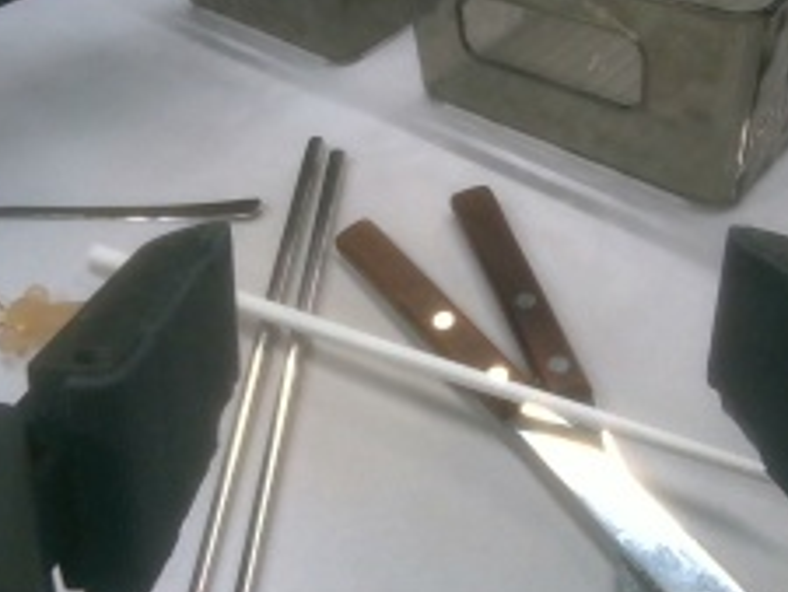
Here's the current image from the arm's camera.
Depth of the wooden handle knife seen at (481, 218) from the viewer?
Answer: Roughly 26.8 cm.
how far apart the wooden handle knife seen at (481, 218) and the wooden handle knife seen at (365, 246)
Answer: Roughly 4.2 cm.
